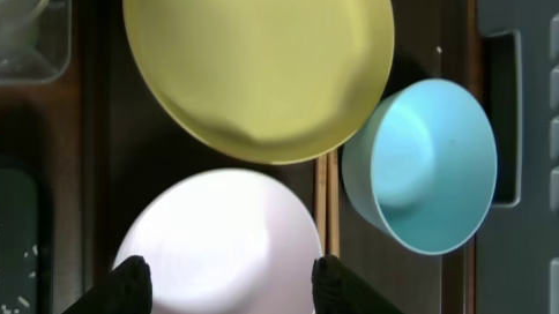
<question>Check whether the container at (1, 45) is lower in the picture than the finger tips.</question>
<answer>no</answer>
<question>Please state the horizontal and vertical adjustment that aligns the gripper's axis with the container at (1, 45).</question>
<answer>left 11.5cm, then up 3.4cm</answer>
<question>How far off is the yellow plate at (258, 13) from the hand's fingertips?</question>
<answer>19.8cm</answer>
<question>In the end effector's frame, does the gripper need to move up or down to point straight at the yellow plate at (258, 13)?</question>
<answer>up</answer>
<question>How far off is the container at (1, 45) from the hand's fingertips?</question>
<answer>16.9cm</answer>
